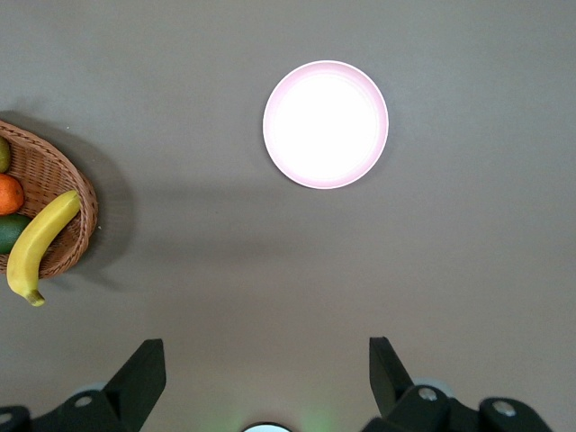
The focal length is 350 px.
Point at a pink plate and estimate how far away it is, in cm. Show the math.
Pixel: (325, 112)
Edges: (280, 170), (370, 80)
Apparent size = sqrt((370 - 280)^2 + (170 - 80)^2) = 127 px
True size ≈ 19.5 cm
Distance from the camera = focal length * true size / apparent size = 350 * 19.5 / 127 = 53.7 cm
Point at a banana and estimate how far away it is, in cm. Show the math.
Pixel: (31, 247)
Edges: (20, 295), (58, 196)
Apparent size = sqrt((58 - 20)^2 + (295 - 196)^2) = 106 px
True size ≈ 16.4 cm
Distance from the camera = focal length * true size / apparent size = 350 * 16.4 / 106 = 54.2 cm
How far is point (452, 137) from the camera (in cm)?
56.2
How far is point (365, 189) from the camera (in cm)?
58.8
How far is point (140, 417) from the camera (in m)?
0.124
